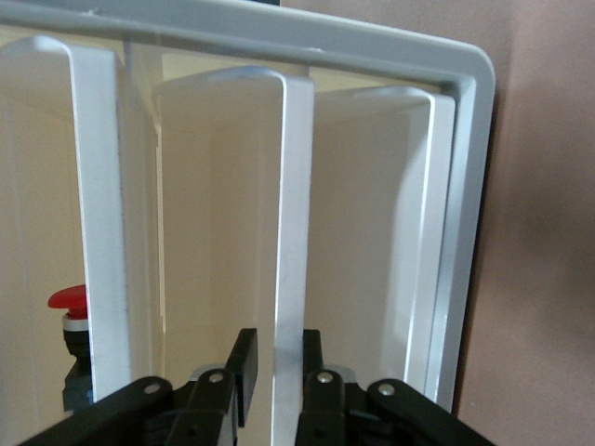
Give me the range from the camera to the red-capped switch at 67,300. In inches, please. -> ~6.4 in
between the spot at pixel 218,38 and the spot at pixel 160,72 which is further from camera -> the spot at pixel 160,72
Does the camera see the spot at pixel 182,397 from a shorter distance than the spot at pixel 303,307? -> yes
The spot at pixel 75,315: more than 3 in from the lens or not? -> yes
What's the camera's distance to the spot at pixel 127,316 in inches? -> ~4.8 in
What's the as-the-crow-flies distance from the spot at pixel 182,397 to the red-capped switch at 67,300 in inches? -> ~3.4 in
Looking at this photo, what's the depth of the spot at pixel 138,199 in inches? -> ~5.6 in
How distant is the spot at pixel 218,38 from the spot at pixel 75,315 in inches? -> ~5.5 in
